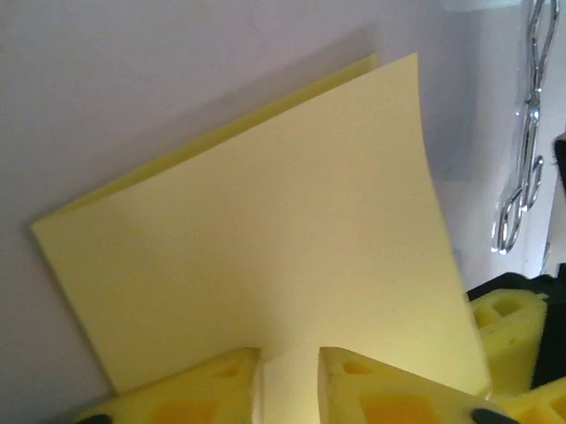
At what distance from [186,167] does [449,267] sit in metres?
0.099

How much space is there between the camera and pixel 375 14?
4.50 inches

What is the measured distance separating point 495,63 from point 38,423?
23.7 cm

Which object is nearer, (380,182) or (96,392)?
(96,392)

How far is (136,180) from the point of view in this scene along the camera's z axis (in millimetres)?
67

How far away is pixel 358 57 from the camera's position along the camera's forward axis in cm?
11.2

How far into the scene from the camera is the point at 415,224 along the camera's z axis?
130mm

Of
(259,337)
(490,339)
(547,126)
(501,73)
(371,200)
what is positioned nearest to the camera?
(259,337)

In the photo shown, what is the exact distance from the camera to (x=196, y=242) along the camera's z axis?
0.258ft

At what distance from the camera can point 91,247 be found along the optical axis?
0.063 meters

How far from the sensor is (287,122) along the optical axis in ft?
0.304

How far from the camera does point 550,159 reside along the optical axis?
0.447m

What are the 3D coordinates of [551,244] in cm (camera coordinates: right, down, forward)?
(39.7, 4.8, 62.3)

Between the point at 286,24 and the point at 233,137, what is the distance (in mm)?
27

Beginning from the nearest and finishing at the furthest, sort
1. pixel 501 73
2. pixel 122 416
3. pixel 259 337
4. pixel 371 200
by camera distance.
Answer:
pixel 122 416 < pixel 259 337 < pixel 371 200 < pixel 501 73

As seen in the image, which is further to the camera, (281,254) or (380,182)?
(380,182)

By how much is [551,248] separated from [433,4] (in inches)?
23.88

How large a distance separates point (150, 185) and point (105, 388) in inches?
1.37

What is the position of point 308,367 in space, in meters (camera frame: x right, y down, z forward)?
(0.006, 0.039, 0.107)

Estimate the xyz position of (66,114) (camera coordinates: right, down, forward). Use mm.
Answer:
(-29, -13, 57)

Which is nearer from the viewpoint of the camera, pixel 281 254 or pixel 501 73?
pixel 281 254

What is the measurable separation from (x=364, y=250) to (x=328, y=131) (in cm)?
3.5

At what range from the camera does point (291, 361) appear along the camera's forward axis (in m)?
0.104
